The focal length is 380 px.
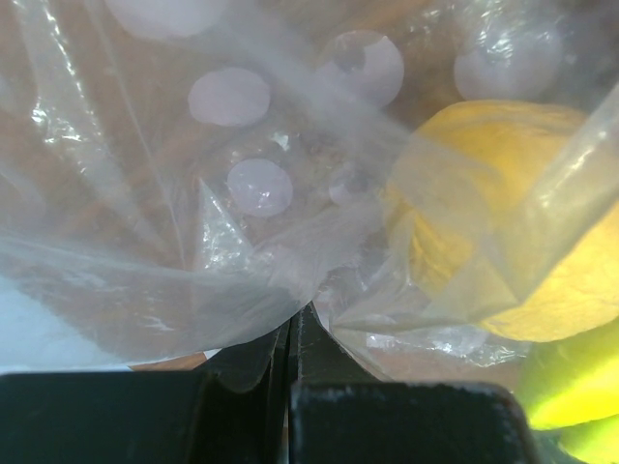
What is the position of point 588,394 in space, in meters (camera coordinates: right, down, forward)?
(0.085, 0.050, 0.116)

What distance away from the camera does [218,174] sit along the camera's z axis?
159 millimetres

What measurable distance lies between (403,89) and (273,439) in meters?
0.107

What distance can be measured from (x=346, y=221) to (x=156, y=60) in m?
0.093

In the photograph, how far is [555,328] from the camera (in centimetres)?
10.7

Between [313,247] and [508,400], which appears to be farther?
[313,247]

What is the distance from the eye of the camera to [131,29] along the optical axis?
12.9 cm

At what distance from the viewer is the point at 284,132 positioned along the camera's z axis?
14.3 cm

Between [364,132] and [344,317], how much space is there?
0.083 m

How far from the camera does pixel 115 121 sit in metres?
0.156

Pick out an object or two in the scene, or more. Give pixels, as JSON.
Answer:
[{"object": "yellow fruit", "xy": [503, 213]}]

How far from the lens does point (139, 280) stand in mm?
213

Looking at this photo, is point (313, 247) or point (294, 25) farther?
point (313, 247)

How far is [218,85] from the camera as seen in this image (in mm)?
137

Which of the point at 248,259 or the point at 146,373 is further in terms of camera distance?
the point at 248,259

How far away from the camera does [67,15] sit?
131 millimetres

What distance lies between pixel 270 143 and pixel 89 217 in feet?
0.361

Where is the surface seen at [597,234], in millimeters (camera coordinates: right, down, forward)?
(72, 0, 95)
